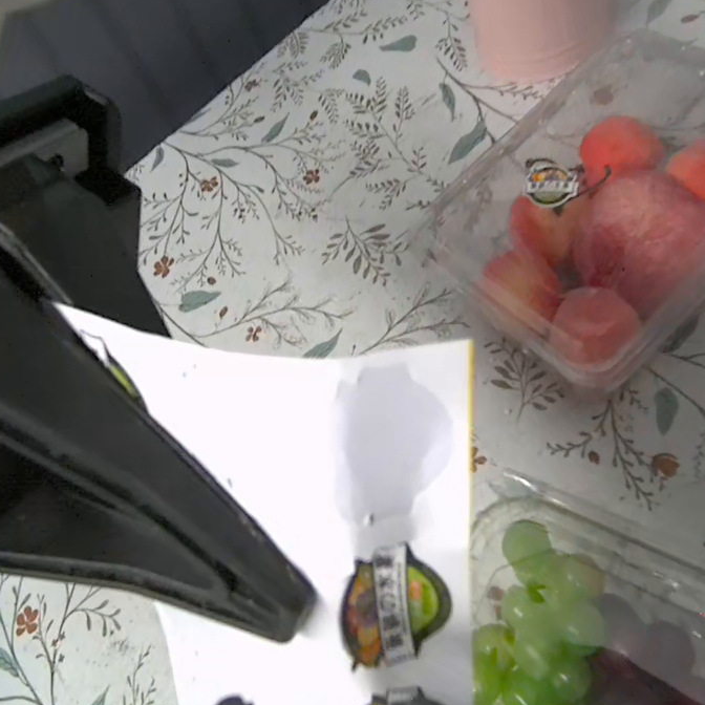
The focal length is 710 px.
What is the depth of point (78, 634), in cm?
39.0
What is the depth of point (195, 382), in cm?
10.5
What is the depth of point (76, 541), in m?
0.127
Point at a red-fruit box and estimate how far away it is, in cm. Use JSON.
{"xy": [595, 227], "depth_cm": 32.3}
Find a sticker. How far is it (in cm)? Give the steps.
Position in the image: (399, 602)
Endpoints: (341, 626), (443, 584)
Size in the image = sqrt((443 - 341)**2 + (626 - 584)**2) = 110 px
Actual size ~ 1.7 cm
Distance = focal length * actual size / size in the image = 710 * 1.7 / 110 = 11.0 cm
